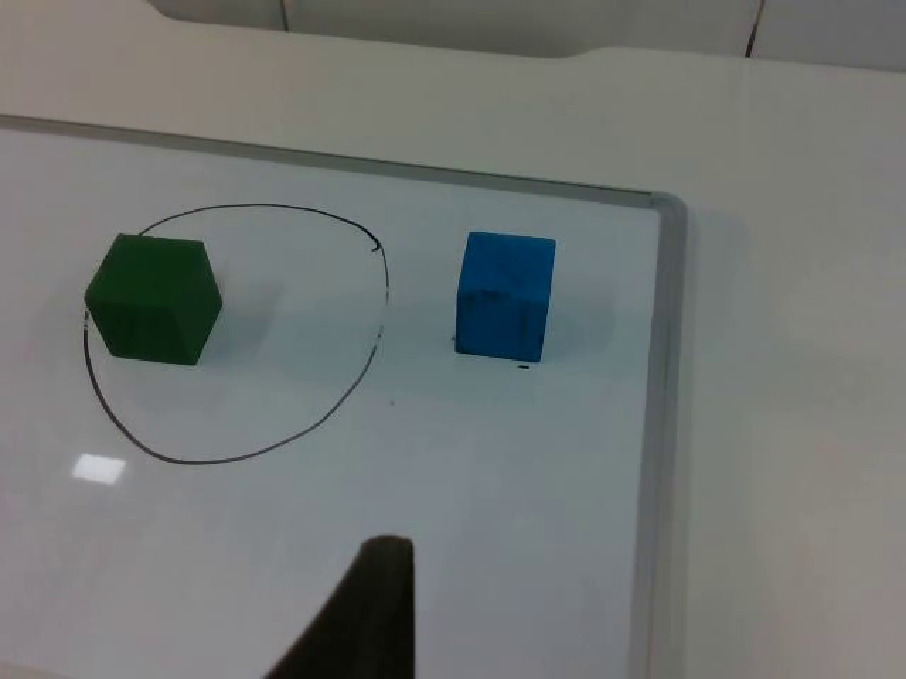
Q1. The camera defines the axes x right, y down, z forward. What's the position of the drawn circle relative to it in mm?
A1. (-89, -18, 500)

